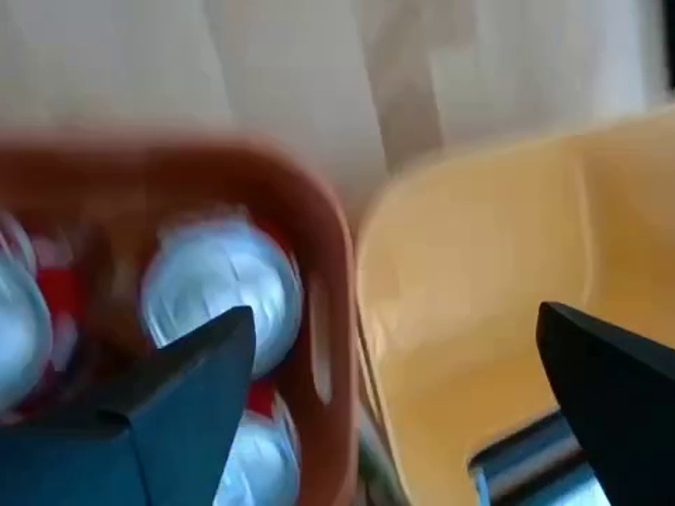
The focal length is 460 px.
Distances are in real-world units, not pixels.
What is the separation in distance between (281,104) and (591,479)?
0.412m

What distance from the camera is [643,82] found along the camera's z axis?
1.265ft

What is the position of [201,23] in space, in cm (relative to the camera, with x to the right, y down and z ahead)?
(-7.9, -13.4, 26.7)

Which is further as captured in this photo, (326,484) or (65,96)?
(65,96)

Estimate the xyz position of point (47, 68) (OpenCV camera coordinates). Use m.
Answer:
(-0.153, -0.098, 0.246)

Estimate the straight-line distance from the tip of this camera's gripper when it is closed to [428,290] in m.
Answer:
0.235

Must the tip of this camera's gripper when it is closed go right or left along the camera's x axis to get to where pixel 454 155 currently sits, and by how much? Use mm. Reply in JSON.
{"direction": "right", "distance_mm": 71}

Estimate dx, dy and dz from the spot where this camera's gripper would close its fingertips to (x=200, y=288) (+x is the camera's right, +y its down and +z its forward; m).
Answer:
(-0.065, -0.006, 0.056)

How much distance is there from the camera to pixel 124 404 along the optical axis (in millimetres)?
63

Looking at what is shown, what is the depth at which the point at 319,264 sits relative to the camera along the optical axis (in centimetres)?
19.8

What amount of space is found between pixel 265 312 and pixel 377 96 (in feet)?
0.634

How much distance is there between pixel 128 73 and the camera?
0.258 metres

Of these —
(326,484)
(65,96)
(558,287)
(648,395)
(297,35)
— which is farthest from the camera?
(558,287)

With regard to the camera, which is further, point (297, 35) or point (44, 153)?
point (297, 35)

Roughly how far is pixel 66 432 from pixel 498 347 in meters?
0.349

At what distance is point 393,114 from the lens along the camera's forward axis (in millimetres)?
313

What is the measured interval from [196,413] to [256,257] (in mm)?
99

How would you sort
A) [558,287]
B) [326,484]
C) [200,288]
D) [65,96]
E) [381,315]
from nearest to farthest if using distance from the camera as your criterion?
[200,288] → [326,484] → [65,96] → [381,315] → [558,287]

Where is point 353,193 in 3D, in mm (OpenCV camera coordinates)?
(11, -41, 311)

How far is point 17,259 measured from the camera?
0.177m

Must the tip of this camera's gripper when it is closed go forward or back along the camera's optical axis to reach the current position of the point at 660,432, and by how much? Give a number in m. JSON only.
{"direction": "back", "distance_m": 0.041}

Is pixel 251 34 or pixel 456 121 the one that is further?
pixel 456 121

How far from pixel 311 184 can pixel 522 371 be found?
0.245 metres

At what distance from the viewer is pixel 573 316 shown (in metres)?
0.095

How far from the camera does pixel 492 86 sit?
337 mm

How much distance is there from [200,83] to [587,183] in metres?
0.308

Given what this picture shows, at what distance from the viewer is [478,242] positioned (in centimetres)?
34.6
